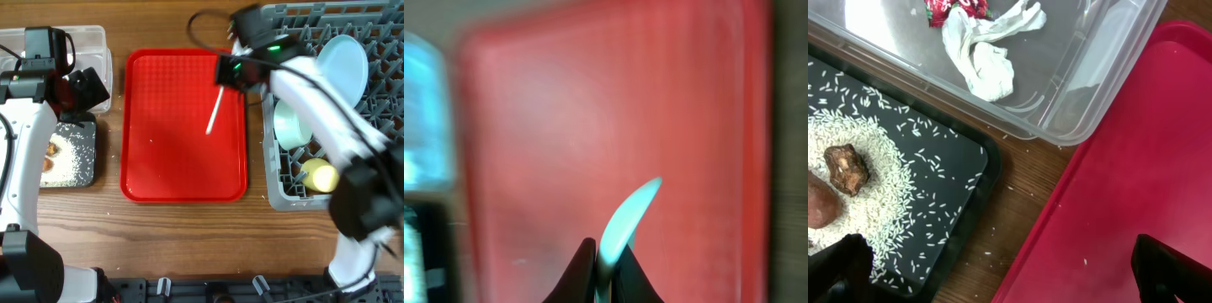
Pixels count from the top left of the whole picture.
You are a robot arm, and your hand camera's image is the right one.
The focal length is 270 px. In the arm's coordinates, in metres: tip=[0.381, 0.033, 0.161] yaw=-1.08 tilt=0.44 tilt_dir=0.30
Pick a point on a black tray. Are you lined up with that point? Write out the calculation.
Black tray: pixel (959, 151)
Spot straight below the gripper: (985, 183)
Gap right in the picture ≈ -0.024 m
Gap up in the picture ≈ 0.030 m
Picture right, in the arm's axes = (cos(yaw), sin(yaw)) = (cos(-1.08), sin(-1.08)) = (0.471, -0.882)
Picture up, in the arm's axes = (-sin(yaw), cos(yaw)) = (0.882, 0.471)
Move = gap right · picture right + gap up · picture up = -0.024 · (0.471, -0.882) + 0.030 · (0.882, 0.471) = (0.015, 0.035) m
New position = tip + move = (0.381, 0.033) + (0.015, 0.035) = (0.396, 0.068) m
Distance to move = √(0.015² + 0.035²) = 0.038 m
Lined up (within 0.02 m)? 0.038 ≥ 0.02, so no
